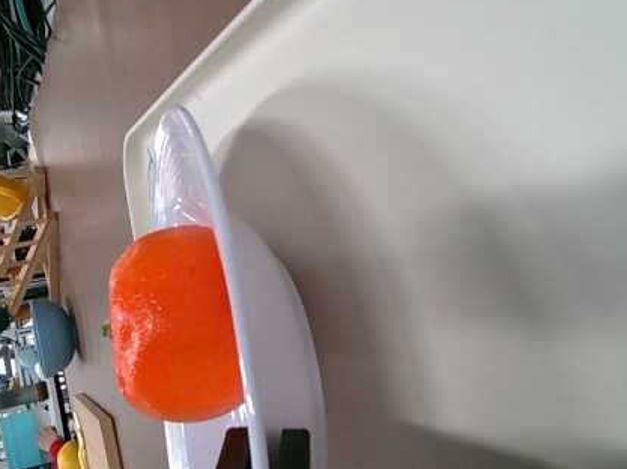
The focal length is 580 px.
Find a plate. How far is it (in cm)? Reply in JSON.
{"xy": [275, 343], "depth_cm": 16.3}
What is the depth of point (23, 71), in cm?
91.3
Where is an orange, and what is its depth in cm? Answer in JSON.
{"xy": [172, 323], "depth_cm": 18.6}
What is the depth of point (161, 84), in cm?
35.4
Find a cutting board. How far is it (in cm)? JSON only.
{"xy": [95, 424], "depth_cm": 77.1}
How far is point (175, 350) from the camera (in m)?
0.18
